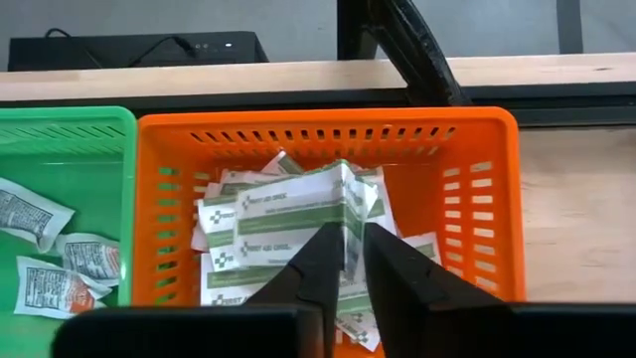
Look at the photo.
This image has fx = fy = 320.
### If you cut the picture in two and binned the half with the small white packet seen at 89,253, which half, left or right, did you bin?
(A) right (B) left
B

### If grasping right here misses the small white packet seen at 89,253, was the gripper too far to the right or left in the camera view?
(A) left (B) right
B

